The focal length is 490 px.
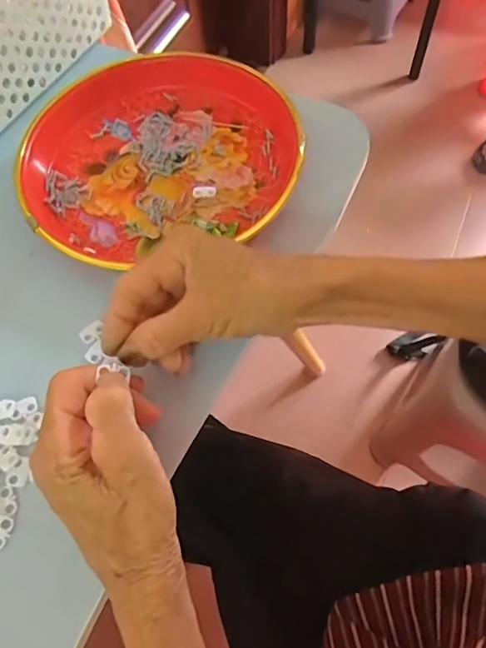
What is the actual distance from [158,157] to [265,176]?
9.1 cm

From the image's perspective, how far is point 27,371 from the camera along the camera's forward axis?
0.337 metres

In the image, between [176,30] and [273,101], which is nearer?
[273,101]

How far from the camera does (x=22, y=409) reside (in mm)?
315

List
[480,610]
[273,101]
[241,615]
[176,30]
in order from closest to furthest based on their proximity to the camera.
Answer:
[480,610] < [273,101] < [241,615] < [176,30]

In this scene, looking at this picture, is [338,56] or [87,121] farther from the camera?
[338,56]

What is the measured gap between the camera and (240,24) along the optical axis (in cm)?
153.1

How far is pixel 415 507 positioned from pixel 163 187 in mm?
351

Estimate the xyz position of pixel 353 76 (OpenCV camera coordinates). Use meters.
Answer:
(0.371, -0.833, 1.645)

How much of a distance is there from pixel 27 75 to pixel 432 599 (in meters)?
0.527

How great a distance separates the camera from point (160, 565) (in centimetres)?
23.3

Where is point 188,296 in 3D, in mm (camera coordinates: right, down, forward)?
(-30, -15, 266)

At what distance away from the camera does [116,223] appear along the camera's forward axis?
0.377 meters

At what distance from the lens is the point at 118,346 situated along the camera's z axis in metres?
0.285

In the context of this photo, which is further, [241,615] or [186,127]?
[241,615]

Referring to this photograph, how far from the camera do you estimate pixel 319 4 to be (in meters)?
1.560

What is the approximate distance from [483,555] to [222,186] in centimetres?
36.6

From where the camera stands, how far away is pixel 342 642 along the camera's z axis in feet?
1.163

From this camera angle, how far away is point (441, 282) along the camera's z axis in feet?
0.906

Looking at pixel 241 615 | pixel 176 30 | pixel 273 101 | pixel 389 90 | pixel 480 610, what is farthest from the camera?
pixel 389 90

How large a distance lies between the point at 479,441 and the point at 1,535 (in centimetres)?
66.2

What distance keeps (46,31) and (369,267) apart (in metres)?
0.356

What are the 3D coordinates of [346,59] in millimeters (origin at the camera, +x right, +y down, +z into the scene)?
(344, -878, 1625)
